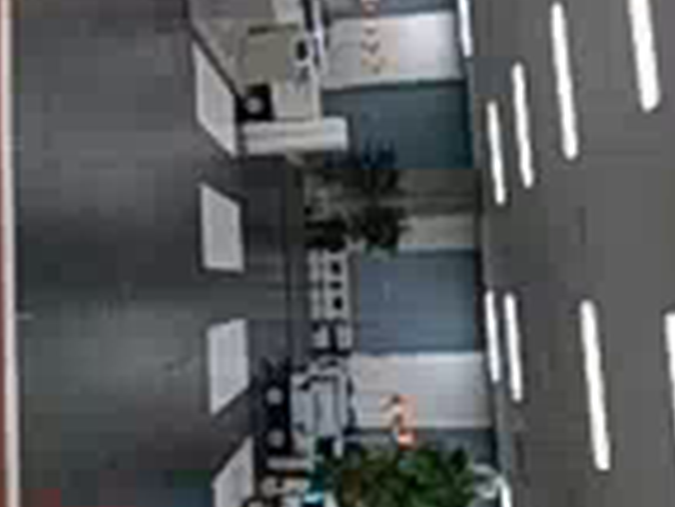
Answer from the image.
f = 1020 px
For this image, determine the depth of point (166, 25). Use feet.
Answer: 19.0 feet
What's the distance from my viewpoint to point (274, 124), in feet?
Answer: 30.3 feet
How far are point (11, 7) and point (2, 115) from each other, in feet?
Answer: 1.3 feet
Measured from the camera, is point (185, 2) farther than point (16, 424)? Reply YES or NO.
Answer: YES
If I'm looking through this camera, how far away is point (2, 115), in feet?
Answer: 9.6 feet
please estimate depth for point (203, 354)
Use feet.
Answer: 21.6 feet
